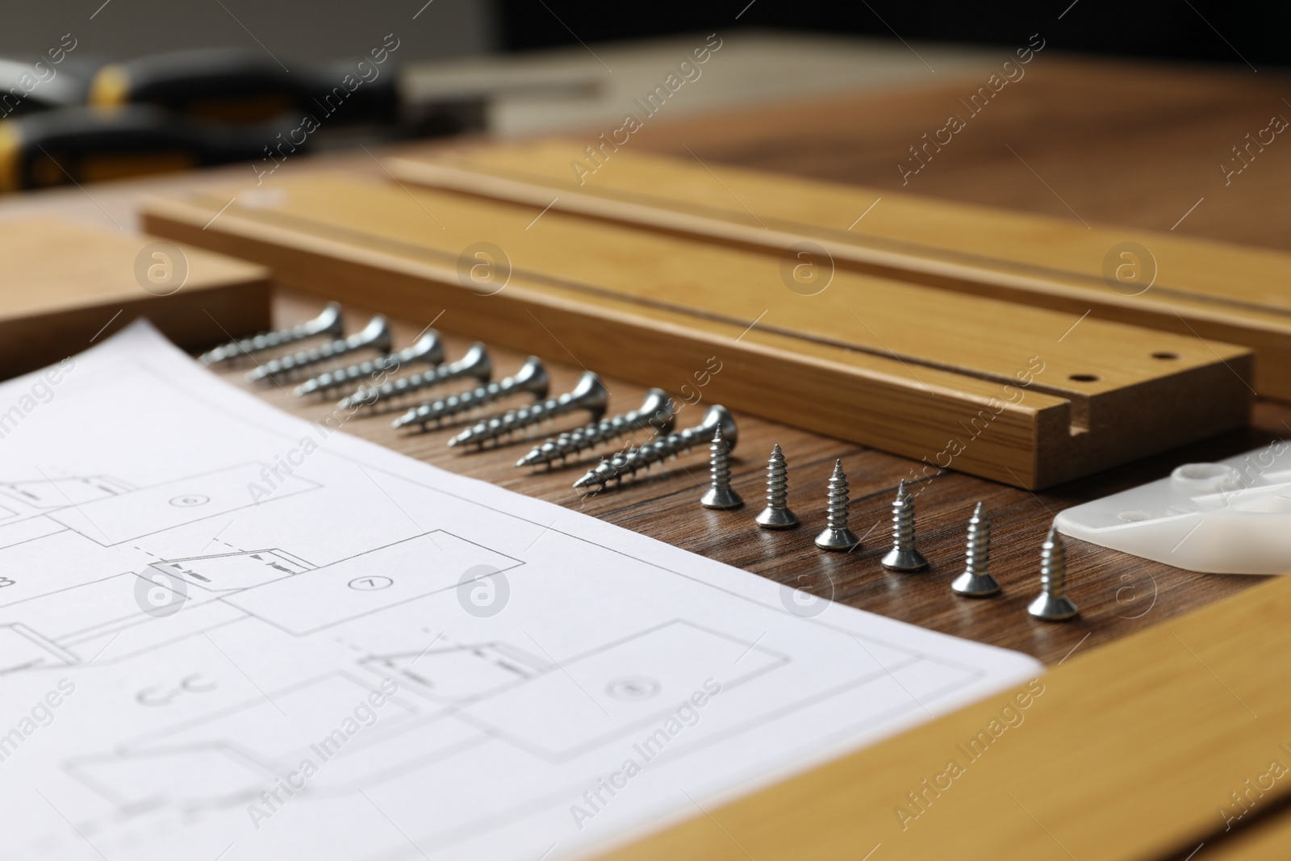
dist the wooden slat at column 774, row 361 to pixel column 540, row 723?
137mm.
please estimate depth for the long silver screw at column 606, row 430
419mm.
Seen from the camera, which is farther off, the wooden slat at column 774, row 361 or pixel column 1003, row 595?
The wooden slat at column 774, row 361.
